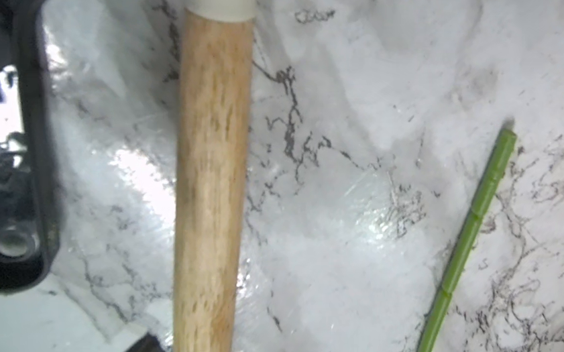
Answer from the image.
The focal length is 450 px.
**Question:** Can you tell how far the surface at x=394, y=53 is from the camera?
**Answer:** 12.1 cm

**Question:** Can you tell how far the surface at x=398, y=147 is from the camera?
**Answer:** 13.9 cm

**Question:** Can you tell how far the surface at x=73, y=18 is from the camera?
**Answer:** 10.5 cm

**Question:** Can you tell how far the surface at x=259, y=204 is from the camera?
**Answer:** 14.2 cm

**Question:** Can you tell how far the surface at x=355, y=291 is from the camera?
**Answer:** 17.1 cm

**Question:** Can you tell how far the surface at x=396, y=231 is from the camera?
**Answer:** 15.9 cm

